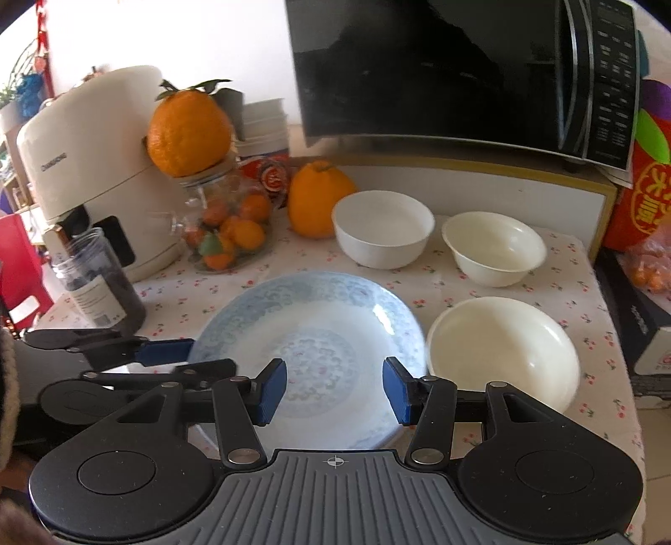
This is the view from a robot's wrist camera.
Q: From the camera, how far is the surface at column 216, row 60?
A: 0.57 meters
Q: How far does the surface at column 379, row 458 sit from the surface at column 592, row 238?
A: 0.52 meters
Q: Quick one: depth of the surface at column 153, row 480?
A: 0.04 meters
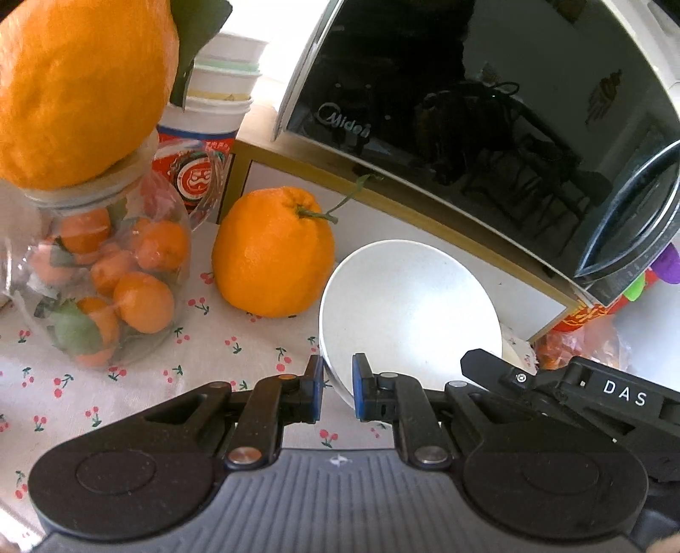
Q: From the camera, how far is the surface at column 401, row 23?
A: 0.15 meters
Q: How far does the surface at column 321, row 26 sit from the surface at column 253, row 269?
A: 0.17 meters
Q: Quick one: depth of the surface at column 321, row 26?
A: 0.15 meters
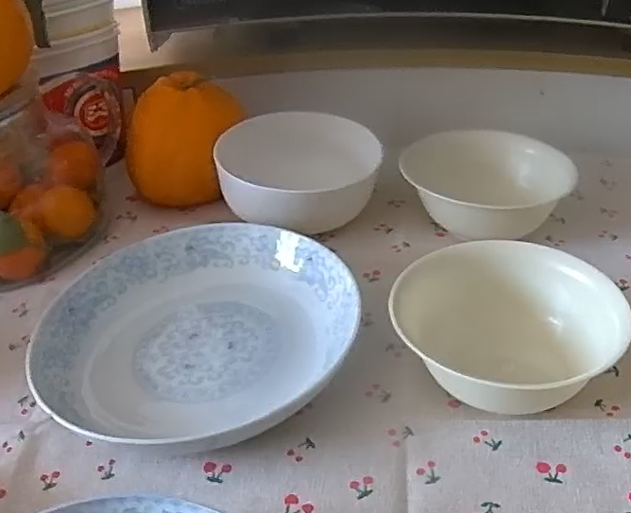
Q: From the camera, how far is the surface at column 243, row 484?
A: 0.30 meters
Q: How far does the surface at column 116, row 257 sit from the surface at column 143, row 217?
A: 0.10 meters
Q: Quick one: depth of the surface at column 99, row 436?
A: 0.29 meters
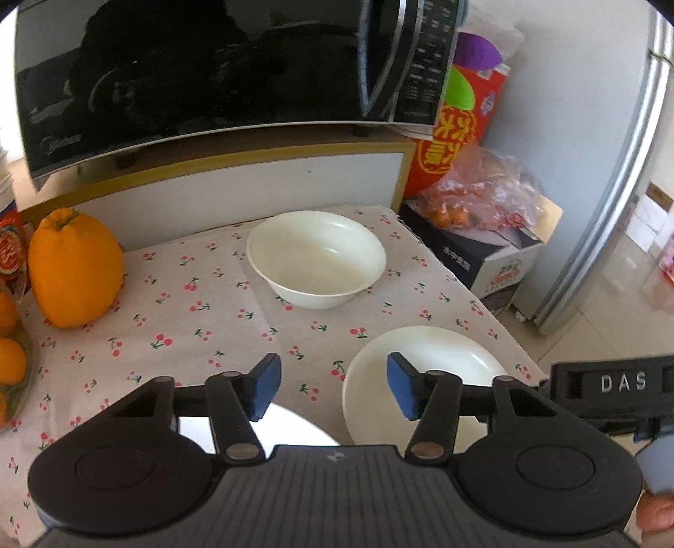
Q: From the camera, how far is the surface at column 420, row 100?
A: 0.31 meters
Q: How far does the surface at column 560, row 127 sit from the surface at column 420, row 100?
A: 0.45 meters
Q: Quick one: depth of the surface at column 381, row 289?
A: 0.30 meters
